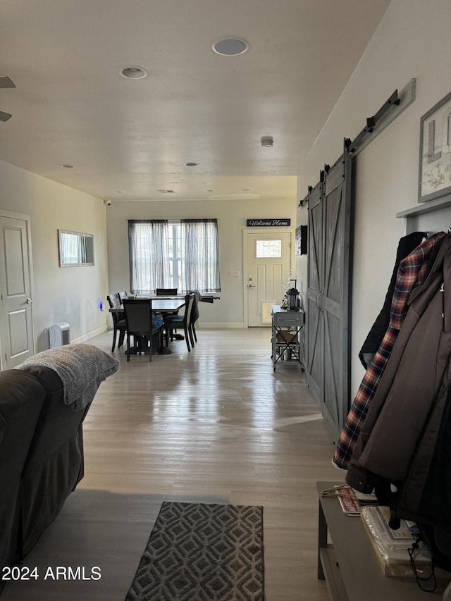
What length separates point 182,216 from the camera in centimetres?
901

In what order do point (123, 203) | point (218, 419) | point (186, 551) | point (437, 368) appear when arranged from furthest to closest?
point (123, 203), point (218, 419), point (186, 551), point (437, 368)

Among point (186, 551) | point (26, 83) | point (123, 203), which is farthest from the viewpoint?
point (123, 203)

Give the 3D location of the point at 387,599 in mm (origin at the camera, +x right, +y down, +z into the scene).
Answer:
(490, 908, 1205)

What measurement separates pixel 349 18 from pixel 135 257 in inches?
288

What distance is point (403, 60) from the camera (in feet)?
6.65

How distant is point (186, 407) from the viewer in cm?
419

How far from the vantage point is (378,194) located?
246cm

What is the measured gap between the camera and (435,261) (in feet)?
4.62

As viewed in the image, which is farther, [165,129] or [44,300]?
[44,300]

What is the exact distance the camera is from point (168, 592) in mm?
1837

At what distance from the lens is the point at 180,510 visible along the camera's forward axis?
8.01 feet

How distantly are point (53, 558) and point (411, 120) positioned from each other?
9.31ft

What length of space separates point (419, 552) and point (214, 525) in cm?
129

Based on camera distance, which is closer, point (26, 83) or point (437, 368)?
point (437, 368)

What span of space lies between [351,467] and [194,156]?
15.2 ft

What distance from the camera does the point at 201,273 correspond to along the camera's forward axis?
9016 mm

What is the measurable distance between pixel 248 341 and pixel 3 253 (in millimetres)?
4381

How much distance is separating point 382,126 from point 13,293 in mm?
5131

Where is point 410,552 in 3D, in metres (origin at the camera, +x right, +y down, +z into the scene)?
(0.61, 0.84, 1.32)

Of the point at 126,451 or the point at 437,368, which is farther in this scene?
the point at 126,451

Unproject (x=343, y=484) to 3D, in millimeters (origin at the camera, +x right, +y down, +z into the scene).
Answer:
(547, 852, 1842)

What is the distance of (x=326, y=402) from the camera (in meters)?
3.69
